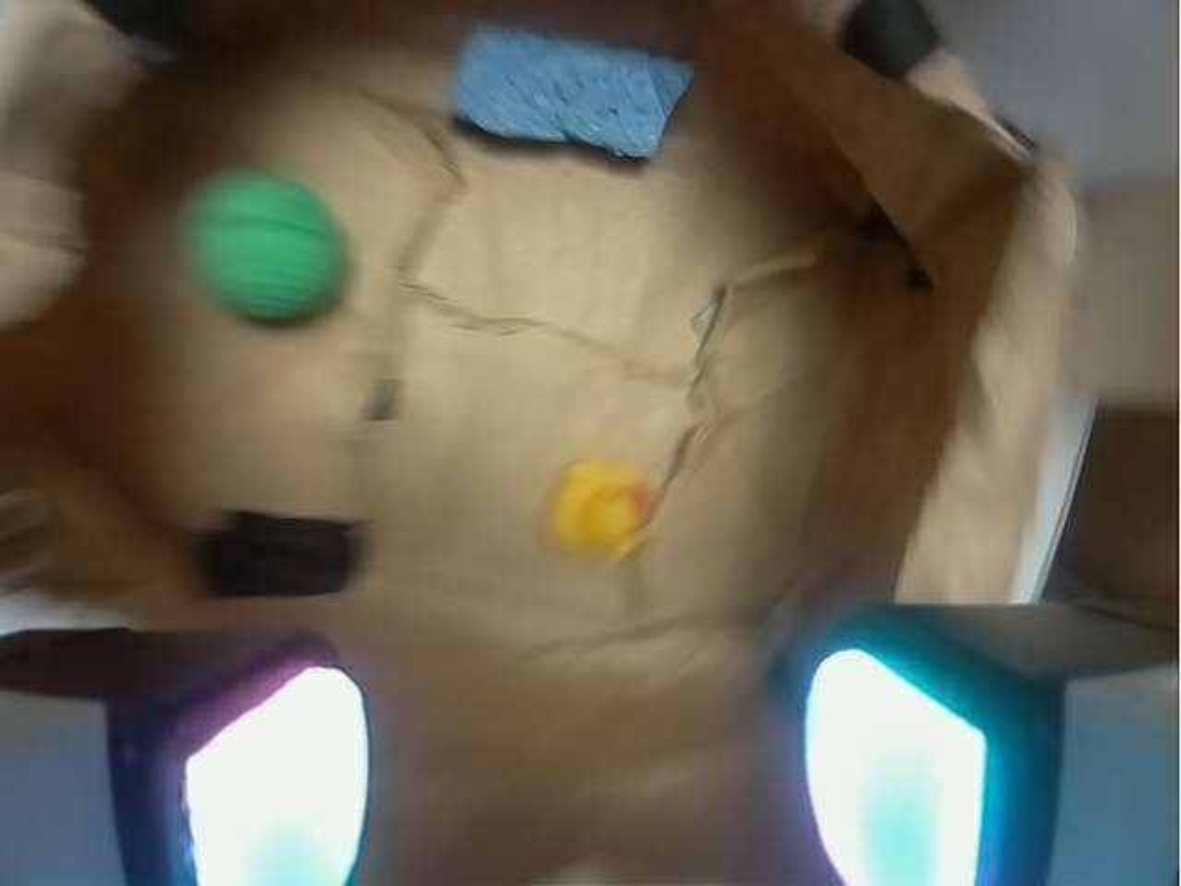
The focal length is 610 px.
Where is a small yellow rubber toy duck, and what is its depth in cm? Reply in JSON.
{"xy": [598, 508], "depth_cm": 21.9}
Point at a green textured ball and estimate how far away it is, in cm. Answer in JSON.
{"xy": [268, 246], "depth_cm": 15.8}
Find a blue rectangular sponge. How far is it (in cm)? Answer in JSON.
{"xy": [574, 89], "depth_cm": 18.2}
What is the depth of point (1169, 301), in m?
0.204
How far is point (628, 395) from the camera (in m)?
0.217
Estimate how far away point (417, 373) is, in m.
0.207
